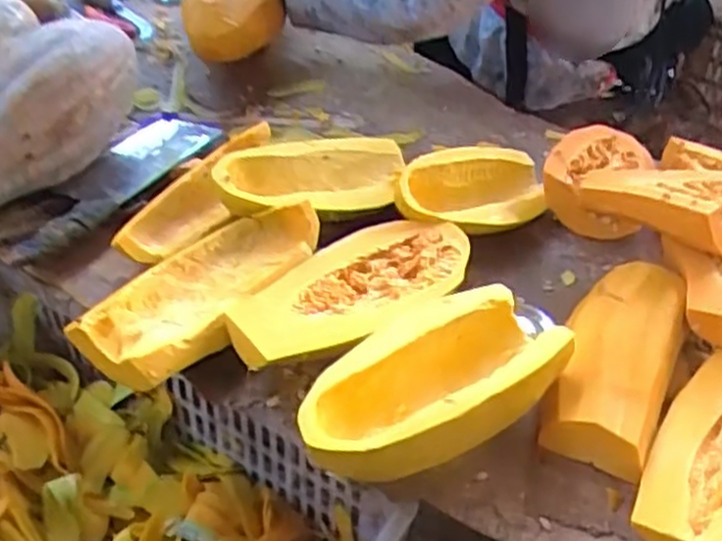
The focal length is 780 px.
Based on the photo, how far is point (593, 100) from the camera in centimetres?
122.7

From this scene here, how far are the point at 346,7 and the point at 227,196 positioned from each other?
1.225ft

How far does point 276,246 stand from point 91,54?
0.28 m

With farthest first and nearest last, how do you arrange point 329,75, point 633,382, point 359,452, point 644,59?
1. point 644,59
2. point 329,75
3. point 633,382
4. point 359,452

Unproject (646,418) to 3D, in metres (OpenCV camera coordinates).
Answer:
(0.216, 0.112, 0.583)

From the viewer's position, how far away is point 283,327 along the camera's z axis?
0.65 metres

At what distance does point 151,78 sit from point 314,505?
1.922ft

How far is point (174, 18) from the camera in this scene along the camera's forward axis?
110.6 cm

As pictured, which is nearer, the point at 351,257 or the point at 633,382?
the point at 633,382

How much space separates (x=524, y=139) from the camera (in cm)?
94.7

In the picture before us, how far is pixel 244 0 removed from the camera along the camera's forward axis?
989mm

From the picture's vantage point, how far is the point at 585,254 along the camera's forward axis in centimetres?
81.0

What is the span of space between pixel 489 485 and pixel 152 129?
0.58 m

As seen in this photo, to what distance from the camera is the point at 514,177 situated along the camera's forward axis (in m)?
0.83

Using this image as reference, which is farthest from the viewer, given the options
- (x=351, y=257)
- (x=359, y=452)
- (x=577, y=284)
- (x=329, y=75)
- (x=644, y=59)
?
(x=644, y=59)

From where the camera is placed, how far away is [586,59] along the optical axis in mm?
1143

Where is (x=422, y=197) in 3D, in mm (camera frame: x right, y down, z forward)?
(63, -75, 803)

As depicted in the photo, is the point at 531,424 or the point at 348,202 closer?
the point at 531,424

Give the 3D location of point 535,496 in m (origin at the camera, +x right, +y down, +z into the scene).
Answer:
(0.132, 0.172, 0.588)

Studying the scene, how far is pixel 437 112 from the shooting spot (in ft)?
3.27

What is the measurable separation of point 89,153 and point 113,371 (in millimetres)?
310

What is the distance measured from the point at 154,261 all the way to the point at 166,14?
55.8 centimetres

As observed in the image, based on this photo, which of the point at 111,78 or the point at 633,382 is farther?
the point at 111,78
